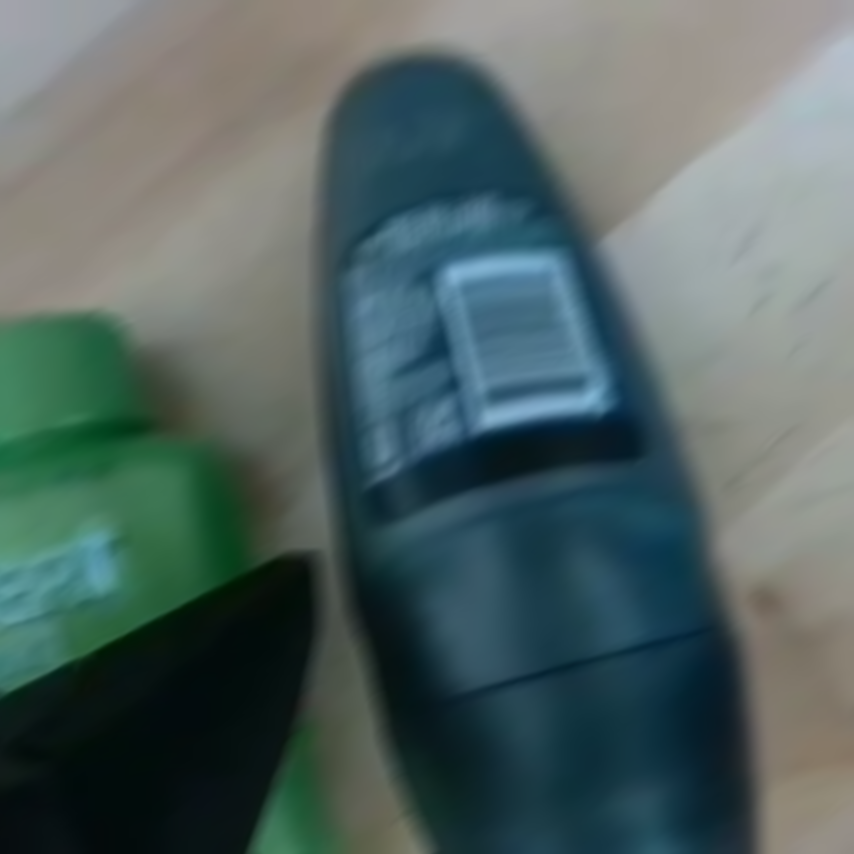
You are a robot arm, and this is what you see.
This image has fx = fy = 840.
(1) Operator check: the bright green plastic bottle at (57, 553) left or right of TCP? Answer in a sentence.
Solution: I'd say left.
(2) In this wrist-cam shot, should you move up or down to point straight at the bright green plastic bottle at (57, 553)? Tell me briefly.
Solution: Up, in its own frame.
